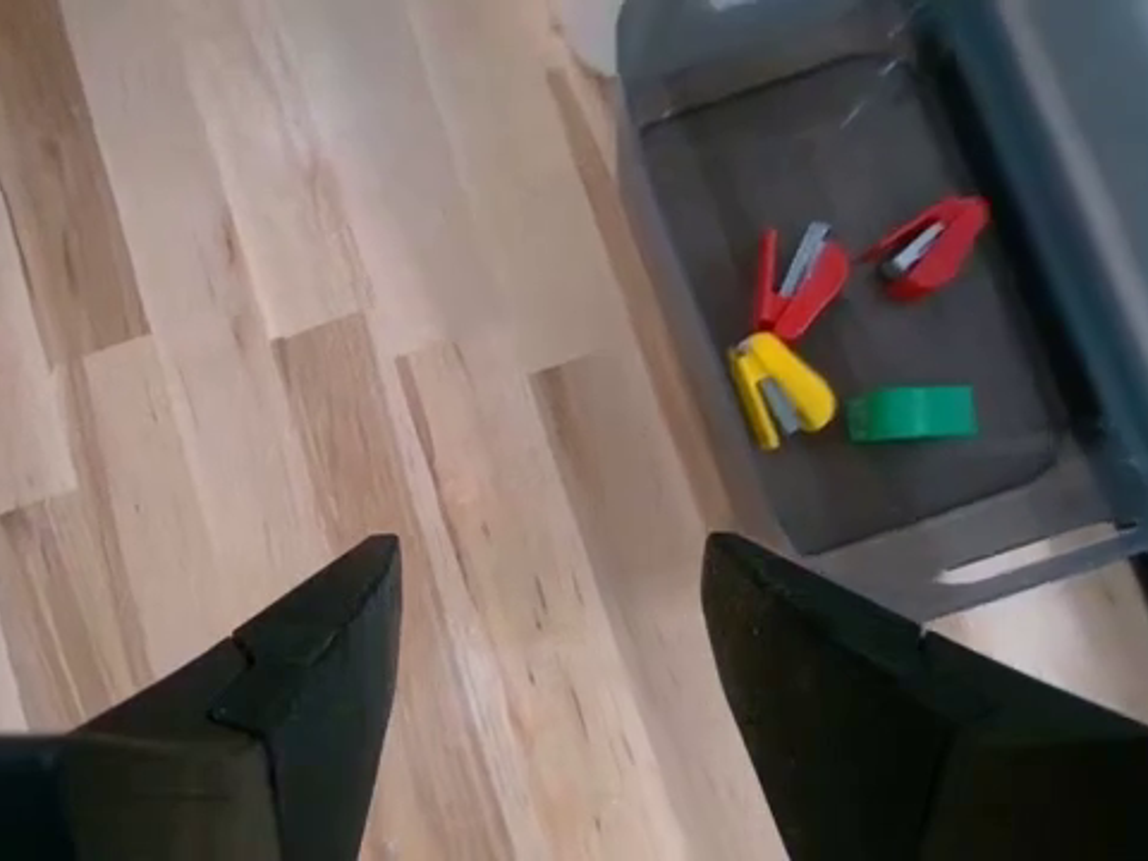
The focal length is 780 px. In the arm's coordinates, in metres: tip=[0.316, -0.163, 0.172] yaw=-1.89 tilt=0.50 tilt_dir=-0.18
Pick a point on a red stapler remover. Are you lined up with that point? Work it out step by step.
Red stapler remover: pixel (924, 252)
Spot straight below the gripper: (554, 548)
Offset right in the image: about 0.130 m
Offset up in the image: about 0.103 m
Image right, in the arm's axes = (cos(yaw), sin(yaw)) = (cos(-1.89), sin(-1.89)) = (-0.314, -0.949)
Image up, in the arm's axes = (-sin(yaw), cos(yaw)) = (0.949, -0.314)
Move = offset right * image right + offset up * image up = 0.130 * (-0.314, -0.949) + 0.103 * (0.949, -0.314) = (0.057, -0.156) m
New position = tip + move = (0.316, -0.163) + (0.057, -0.156) = (0.373, -0.319) m
Distance to move = sqrt(0.057^2 + (-0.156)^2) = 0.166 m
Lined up (within 0.02 m)? 0.166 >= 0.02, so no
